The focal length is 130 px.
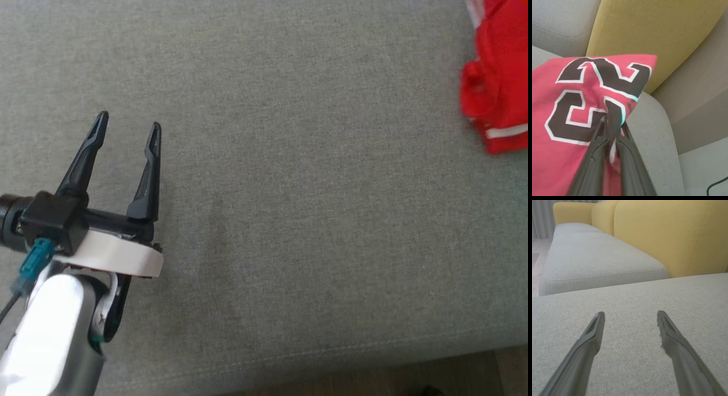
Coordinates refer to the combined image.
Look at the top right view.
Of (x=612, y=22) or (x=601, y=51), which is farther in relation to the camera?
(x=601, y=51)

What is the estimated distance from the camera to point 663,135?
1.268ft

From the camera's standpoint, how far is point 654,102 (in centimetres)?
49.0

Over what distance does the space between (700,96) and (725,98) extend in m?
0.058

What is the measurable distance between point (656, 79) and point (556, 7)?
48.7cm

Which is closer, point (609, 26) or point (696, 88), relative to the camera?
point (609, 26)

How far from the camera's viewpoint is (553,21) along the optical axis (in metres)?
0.469

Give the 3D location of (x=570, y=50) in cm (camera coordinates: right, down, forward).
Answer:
(-21.8, -17.4, 47.9)

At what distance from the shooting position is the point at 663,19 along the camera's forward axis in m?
0.362

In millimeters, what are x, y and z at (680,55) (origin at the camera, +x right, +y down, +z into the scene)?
(148, -128, 437)

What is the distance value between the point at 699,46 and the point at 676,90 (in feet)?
0.502

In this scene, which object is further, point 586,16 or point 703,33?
point 586,16

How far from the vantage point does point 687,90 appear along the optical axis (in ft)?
1.495

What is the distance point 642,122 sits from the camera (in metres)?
0.367

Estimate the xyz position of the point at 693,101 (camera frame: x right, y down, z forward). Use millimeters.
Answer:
(185, 10, 423)

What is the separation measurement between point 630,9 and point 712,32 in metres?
0.264

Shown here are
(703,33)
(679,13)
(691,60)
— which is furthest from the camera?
(691,60)

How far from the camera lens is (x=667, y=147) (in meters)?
0.360

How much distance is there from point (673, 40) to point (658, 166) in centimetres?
33.1

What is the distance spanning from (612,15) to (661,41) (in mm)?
150

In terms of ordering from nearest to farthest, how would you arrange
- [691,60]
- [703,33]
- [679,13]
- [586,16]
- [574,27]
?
[679,13]
[703,33]
[691,60]
[574,27]
[586,16]

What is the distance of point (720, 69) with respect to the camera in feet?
1.254

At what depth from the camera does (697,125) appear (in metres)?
0.446
